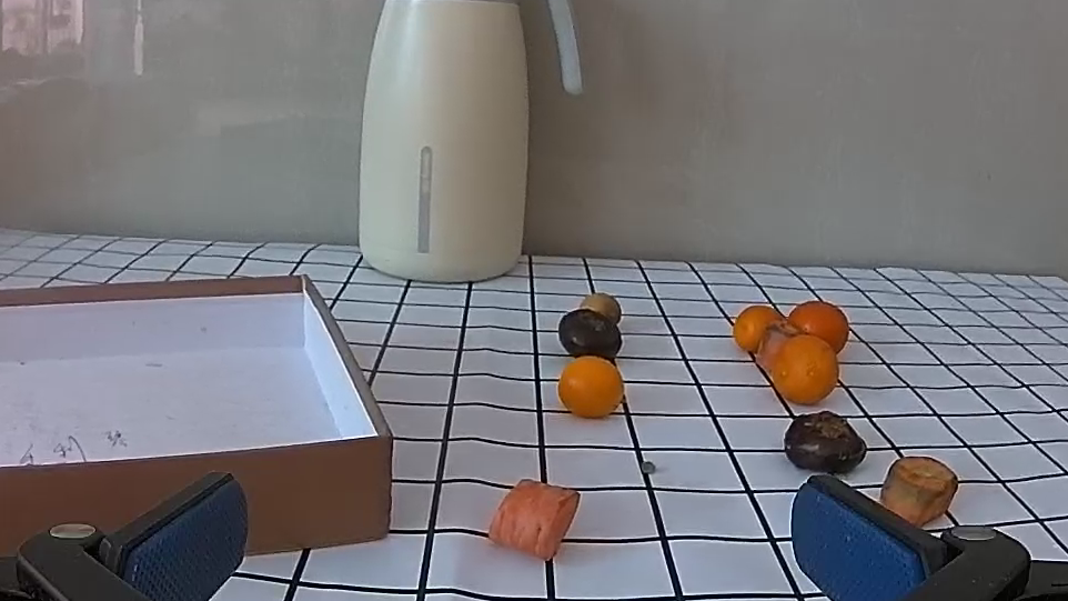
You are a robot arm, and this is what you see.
Input: To place a cup beside the orange carrot chunk near [532, 520] on the side away from the dark round fruit near [822, 444], should it go right or left of the orange carrot chunk near [532, 520] in the image?
Output: Left.
Input: When the dark round fruit near [822, 444] is pulled away from the orange carrot chunk near [532, 520], which side of the dark round fruit near [822, 444] goes first, left or right?
Output: Right.
